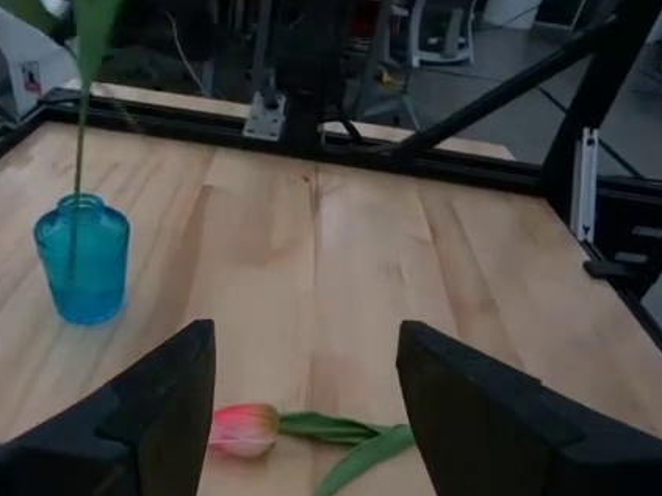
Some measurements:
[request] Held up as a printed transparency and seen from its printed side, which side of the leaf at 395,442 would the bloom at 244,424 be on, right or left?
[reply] Left
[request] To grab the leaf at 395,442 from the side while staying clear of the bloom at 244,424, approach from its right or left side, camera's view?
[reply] Right
